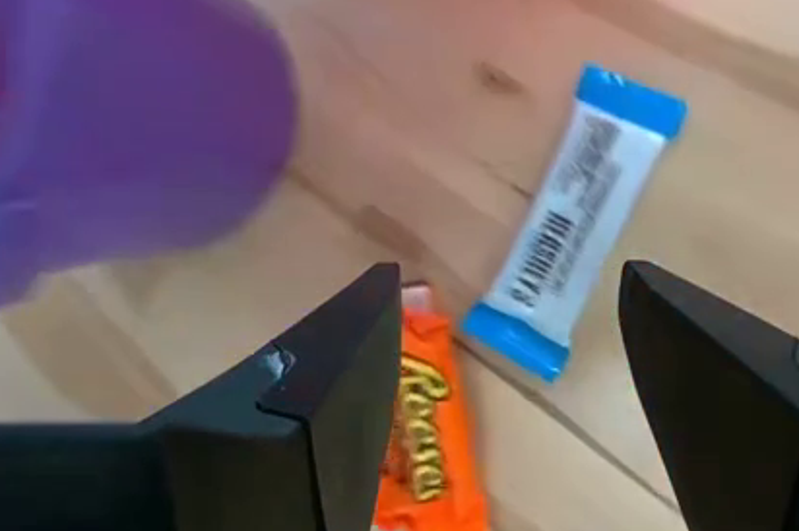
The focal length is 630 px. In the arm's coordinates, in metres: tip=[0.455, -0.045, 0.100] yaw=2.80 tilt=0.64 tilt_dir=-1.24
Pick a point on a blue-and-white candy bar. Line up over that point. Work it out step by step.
Blue-and-white candy bar: pixel (578, 221)
Where the gripper would land: (632, 283)
Offset right in the image ≈ -0.014 m
Offset up in the image ≈ 0.019 m
Image right, in the arm's axes = (cos(yaw), sin(yaw)) = (cos(2.80), sin(2.80)) = (-0.942, 0.335)
Image up, in the arm's axes = (-sin(yaw), cos(yaw)) = (-0.335, -0.942)
Move = offset right × image right + offset up × image up = -0.014 × (-0.942, 0.335) + 0.019 × (-0.335, -0.942) = (0.007, -0.023) m
Target = tip + move = (0.455, -0.045) + (0.007, -0.023) = (0.462, -0.068) m
Length of the move = √(0.007² + (-0.023)²) = 0.024 m
Lined up before the move (within 0.02 m)? 0.024 ≥ 0.02, so no
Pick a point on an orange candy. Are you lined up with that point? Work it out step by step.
Orange candy: pixel (423, 444)
Where the gripper would land: (632, 283)
Offset right in the image ≈ -0.061 m
Offset up in the image ≈ -0.050 m
Image right, in the arm's axes = (cos(yaw), sin(yaw)) = (cos(2.80), sin(2.80)) = (-0.942, 0.335)
Image up, in the arm's axes = (-sin(yaw), cos(yaw)) = (-0.335, -0.942)
Move = offset right × image right + offset up × image up = -0.061 × (-0.942, 0.335) + (-0.050) × (-0.335, -0.942) = (0.074, 0.027) m
Target = tip + move = (0.455, -0.045) + (0.074, 0.027) = (0.529, -0.018) m
Length of the move = √(0.074² + 0.027²) = 0.079 m
Lined up (within 0.02 m)? 0.079 ≥ 0.02, so no
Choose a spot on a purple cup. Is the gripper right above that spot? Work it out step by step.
Purple cup: pixel (26, 95)
Where the gripper would land: (632, 283)
Offset right in the image ≈ -0.104 m
Offset up in the image ≈ 0.041 m
Image right, in the arm's axes = (cos(yaw), sin(yaw)) = (cos(2.80), sin(2.80)) = (-0.942, 0.335)
Image up, in the arm's axes = (-sin(yaw), cos(yaw)) = (-0.335, -0.942)
Move = offset right × image right + offset up × image up = -0.104 × (-0.942, 0.335) + 0.041 × (-0.335, -0.942) = (0.084, -0.073) m
Target = tip + move = (0.455, -0.045) + (0.084, -0.073) = (0.539, -0.118) m
Length of the move = √(0.084² + (-0.073)²) = 0.111 m
Lined up (within 0.02 m)? 0.111 ≥ 0.02, so no
